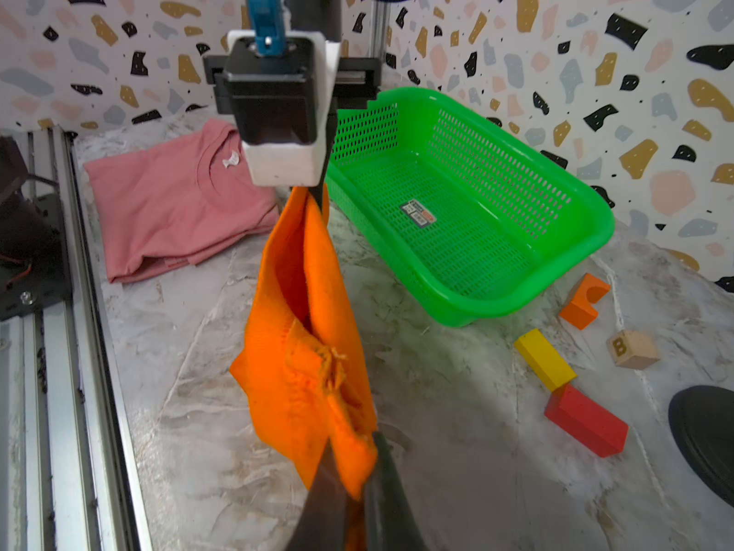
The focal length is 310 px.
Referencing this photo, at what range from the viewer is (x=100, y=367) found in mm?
318

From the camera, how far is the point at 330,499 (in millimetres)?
67

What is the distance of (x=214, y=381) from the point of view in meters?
0.318

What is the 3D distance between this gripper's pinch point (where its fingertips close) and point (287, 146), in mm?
103

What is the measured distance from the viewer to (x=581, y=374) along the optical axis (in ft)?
1.161

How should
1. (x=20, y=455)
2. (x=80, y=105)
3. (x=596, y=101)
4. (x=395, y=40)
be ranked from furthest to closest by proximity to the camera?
(x=395, y=40), (x=80, y=105), (x=596, y=101), (x=20, y=455)

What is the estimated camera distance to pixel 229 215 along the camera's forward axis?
0.430 m

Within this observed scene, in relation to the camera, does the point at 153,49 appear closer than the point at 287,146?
No

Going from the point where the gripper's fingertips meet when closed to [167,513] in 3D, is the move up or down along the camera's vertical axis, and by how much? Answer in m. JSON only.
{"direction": "down", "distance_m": 0.136}

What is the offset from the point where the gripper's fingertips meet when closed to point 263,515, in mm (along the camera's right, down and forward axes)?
(-86, 139, 163)

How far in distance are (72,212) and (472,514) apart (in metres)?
0.619

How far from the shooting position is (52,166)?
49.3 centimetres

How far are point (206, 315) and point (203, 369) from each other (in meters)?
0.064

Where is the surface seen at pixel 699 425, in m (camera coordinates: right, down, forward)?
(0.325, 0.137, 0.312)

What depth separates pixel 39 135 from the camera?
537mm

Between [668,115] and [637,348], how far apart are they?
323 mm

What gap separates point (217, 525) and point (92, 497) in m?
0.113

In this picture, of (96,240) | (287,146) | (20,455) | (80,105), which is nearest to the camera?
(287,146)

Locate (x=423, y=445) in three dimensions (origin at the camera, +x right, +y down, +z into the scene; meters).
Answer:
(0.053, 0.152, 0.299)

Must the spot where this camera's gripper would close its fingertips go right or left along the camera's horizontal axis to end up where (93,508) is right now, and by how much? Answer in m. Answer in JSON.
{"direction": "left", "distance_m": 0.230}

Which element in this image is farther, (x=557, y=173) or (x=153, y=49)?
(x=153, y=49)

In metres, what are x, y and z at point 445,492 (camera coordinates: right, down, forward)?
(0.070, 0.181, 0.279)

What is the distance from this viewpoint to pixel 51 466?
0.266 metres

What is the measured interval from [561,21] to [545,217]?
0.313 meters

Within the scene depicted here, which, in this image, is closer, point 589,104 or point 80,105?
point 589,104

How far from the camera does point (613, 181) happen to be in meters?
0.522

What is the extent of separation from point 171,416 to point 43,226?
0.299 meters
